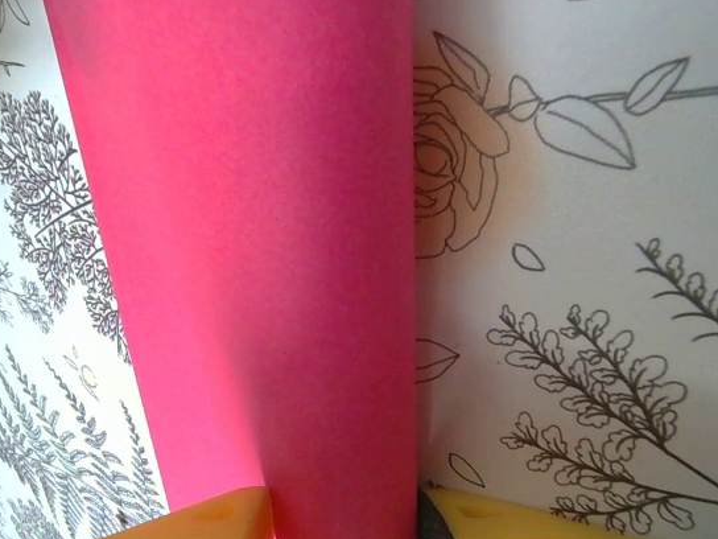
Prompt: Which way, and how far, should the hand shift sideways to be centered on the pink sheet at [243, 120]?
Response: left by 13 mm

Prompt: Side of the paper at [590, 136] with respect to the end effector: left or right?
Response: right

